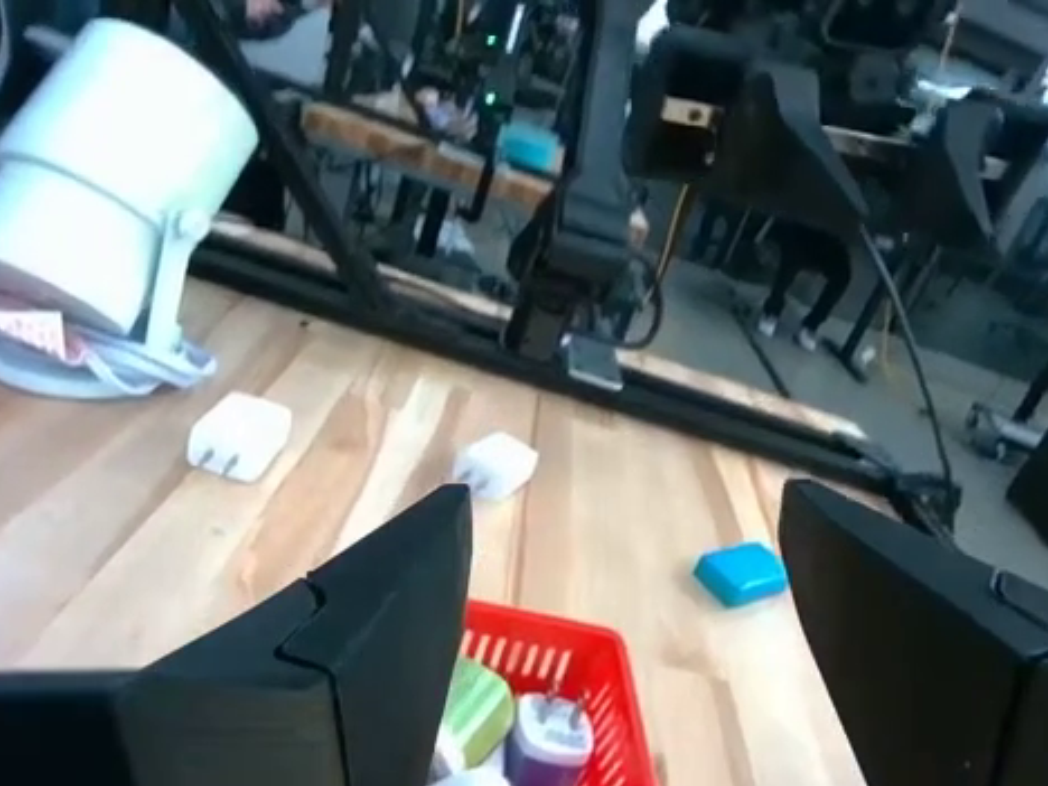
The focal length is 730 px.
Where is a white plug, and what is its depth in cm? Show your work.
Pixel: (242, 428)
Edge pixels: (225, 475), (252, 396)
Size in the image = √((252 - 225)² + (475 - 396)²) = 83 px
Real size ≈ 4.9 cm
Distance from the camera = focal length × real size / size in the image = 730 × 4.9 / 83 = 43.1 cm
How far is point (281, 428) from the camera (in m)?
0.42
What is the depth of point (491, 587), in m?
0.40
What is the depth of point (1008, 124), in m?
0.31
